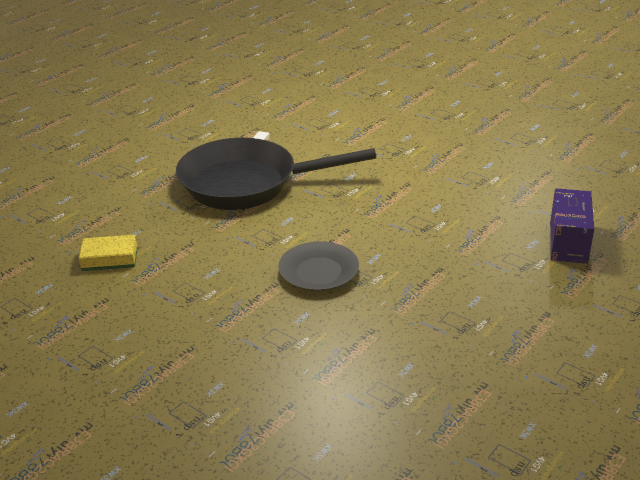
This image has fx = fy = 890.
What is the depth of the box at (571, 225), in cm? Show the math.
True size ≈ 7.7 cm
Endpoints: (550, 224), (593, 227)
Size in pixels = √((593 − 550)² + (227 − 224)²) = 43 px
Distance from the camera = focal length × true size / size in pixels = 890 × 7.7 / 43 = 159.4 cm
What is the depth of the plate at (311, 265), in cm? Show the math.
True size ≈ 13.9 cm
Endpoints: (279, 265), (358, 265)
Size in pixels = 358 − 279 = 79 px
Distance from the camera = focal length × true size / size in pixels = 890 × 13.9 / 79 = 156.6 cm
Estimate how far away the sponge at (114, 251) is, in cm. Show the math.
True size ≈ 10.3 cm
Endpoints: (79, 255), (136, 250)
Size in pixels = √((136 − 79)² + (255 − 250)²) = 57 px
Distance from the camera = focal length × true size / size in pixels = 890 × 10.3 / 57 = 160.8 cm
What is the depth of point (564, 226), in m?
1.542
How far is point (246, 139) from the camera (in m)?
1.900
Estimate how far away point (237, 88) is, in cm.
220.8
